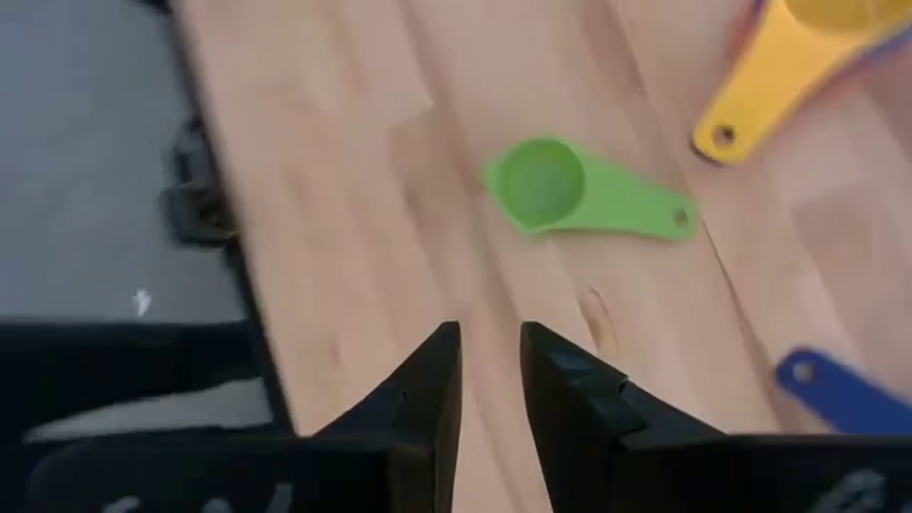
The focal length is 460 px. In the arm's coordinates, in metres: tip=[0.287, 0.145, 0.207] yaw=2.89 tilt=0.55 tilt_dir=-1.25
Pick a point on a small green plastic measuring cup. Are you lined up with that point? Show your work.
Small green plastic measuring cup: pixel (559, 190)
Where the gripper would land: (566, 315)
Error right in the picture ≈ -0.002 m
Error up in the picture ≈ 0.082 m
Picture right, in the arm's axes = (cos(yaw), sin(yaw)) = (cos(2.89), sin(2.89)) = (-0.969, 0.249)
Picture up, in the arm's axes = (-sin(yaw), cos(yaw)) = (-0.249, -0.969)
Move = error right · picture right + error up · picture up = -0.002 · (-0.969, 0.249) + 0.082 · (-0.249, -0.969) = (-0.018, -0.080) m
Target = tip + move = (0.287, 0.145) + (-0.018, -0.080) = (0.269, 0.065) m
Distance to move = √((-0.018)² + (-0.080)²) = 0.082 m
Lined up (within 0.02 m)? 0.082 ≥ 0.02, so no
